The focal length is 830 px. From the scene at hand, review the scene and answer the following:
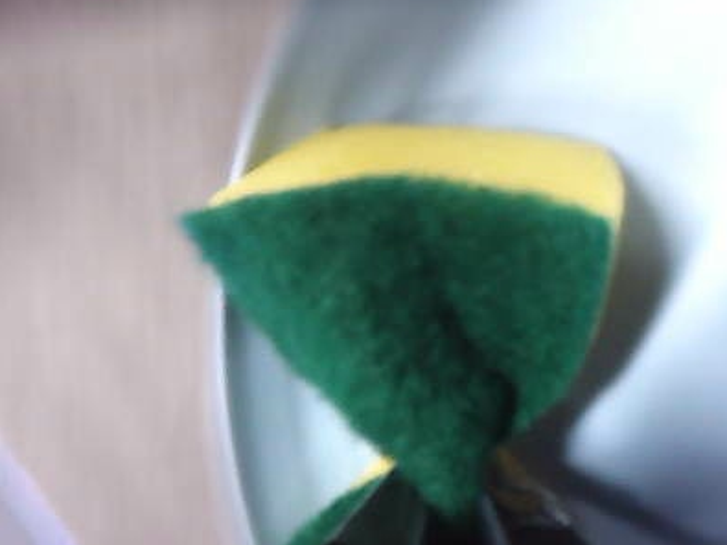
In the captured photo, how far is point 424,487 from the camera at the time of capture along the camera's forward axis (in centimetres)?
11.0

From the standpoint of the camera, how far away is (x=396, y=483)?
11.4 centimetres

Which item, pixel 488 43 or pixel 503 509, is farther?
pixel 488 43

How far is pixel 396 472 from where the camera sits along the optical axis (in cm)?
11.8

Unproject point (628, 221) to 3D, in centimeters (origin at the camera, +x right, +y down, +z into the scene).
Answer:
(4.6, -0.9, 14.0)

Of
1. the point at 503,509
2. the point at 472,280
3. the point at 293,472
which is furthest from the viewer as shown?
the point at 293,472

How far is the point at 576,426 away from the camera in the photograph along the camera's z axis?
15.5 cm

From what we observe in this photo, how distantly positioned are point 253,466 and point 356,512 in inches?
3.53

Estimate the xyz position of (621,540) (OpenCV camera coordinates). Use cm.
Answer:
(5.0, 5.3, 15.7)

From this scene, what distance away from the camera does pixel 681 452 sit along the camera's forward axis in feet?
0.478

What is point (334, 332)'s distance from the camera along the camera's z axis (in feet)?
0.385

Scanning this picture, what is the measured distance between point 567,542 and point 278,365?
11.0 cm

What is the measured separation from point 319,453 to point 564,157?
0.316 ft

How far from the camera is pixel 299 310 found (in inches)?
4.72

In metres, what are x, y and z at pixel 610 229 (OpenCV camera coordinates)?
(0.038, -0.007, 0.127)

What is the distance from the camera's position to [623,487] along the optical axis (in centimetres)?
15.4

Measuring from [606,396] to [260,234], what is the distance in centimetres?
7.2

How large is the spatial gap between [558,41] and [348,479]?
112 millimetres

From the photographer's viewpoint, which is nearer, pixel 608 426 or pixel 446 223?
pixel 446 223

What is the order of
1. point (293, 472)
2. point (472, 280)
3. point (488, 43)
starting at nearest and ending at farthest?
point (472, 280) < point (488, 43) < point (293, 472)

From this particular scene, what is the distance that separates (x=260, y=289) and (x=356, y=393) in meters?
0.022

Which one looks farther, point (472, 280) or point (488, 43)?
point (488, 43)

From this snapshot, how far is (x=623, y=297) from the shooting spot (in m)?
0.144
